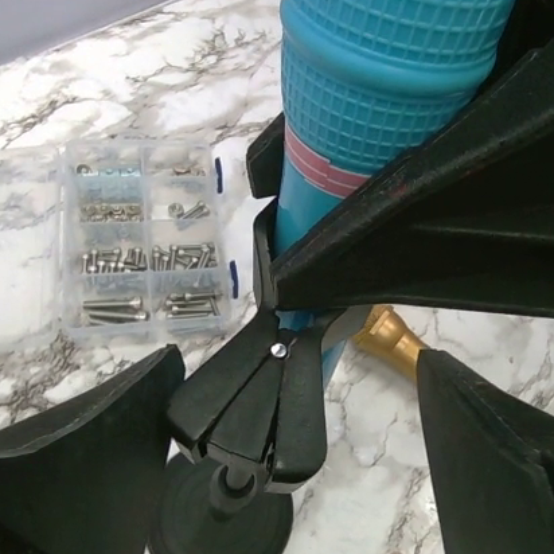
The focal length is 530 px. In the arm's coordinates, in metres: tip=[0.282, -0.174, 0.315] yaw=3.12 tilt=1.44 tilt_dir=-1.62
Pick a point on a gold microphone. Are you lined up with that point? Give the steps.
Gold microphone: at (386, 338)
Where the gripper would land if lowered straight down: (303, 364)
Offset right in the picture ~ 0.113 m
Offset up in the picture ~ 0.148 m
Picture right, in the arm's axes = (cos(yaw), sin(yaw)) = (cos(3.12), sin(3.12)) = (-1.000, 0.022)
Picture up, in the arm's axes = (-sin(yaw), cos(yaw)) = (-0.022, -1.000)
Move = offset right * picture right + offset up * picture up = 0.113 * (-1.000, 0.022) + 0.148 * (-0.022, -1.000) = (-0.116, -0.146) m
Target = tip + move = (0.282, -0.174) + (-0.116, -0.146) = (0.166, -0.320) m
Distance to move = sqrt((-0.116)**2 + (-0.146)**2) = 0.186 m
Lined up (within 0.02 m)? 0.186 >= 0.02, so no
